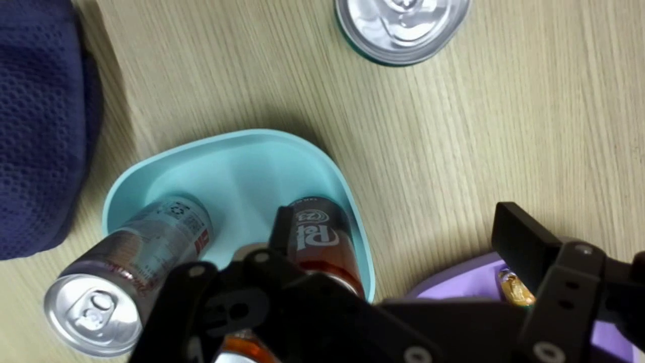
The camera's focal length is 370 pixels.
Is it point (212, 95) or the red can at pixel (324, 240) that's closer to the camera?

I'd say the red can at pixel (324, 240).

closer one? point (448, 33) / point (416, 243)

Point (448, 33) sits closer.

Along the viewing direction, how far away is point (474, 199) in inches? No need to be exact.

The depth is 12 inches.

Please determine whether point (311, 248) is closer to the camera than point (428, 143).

Yes.

